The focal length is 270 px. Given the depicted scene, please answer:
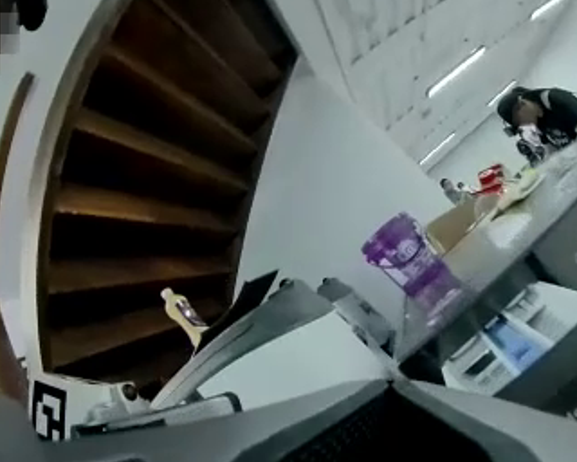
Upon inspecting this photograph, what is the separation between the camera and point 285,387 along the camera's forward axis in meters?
0.47

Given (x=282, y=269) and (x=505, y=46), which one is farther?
(x=505, y=46)

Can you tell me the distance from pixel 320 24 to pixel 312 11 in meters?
0.13

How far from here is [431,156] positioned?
4.73 metres

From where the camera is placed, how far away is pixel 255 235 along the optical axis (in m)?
1.92

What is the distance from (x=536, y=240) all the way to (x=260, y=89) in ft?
6.53

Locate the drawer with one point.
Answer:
[509, 325]

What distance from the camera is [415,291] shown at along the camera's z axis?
1.921ft

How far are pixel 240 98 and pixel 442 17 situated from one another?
2.55m

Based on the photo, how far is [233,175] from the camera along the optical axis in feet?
6.06

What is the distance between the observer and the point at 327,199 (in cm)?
176.7

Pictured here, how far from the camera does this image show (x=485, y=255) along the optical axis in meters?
0.34

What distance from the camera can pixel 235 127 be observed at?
180.6 cm

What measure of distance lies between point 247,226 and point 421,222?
115.1cm

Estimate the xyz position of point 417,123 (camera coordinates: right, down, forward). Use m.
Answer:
(2.010, -1.838, 4.021)

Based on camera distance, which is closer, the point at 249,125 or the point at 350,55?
the point at 249,125

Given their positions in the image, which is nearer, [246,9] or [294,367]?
[294,367]

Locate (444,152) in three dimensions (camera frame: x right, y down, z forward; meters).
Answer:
(2.927, -1.616, 4.635)
